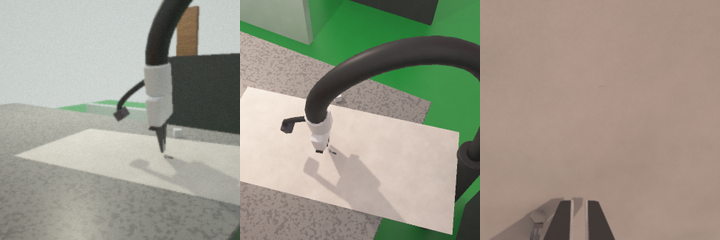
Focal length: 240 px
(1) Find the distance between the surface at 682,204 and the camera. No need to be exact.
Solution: Estimated at 14cm.
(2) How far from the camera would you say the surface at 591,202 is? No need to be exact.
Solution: It's 11cm away.
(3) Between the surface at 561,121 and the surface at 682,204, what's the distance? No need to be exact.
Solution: Best guess: 9cm.
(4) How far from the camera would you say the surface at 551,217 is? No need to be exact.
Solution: Depth: 12cm.
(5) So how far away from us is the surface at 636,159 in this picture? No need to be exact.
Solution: Estimated at 11cm.
